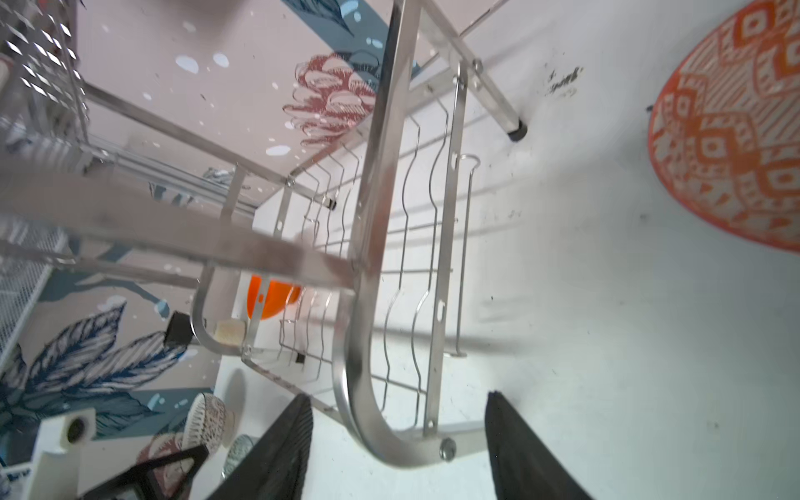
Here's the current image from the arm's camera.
Please estimate the fingertips' distance from the curved frame tube at column 372, row 424. Answer in a sentence.
=> The Euclidean distance from the gripper fingertips to the curved frame tube at column 372, row 424 is 2.7 centimetres.
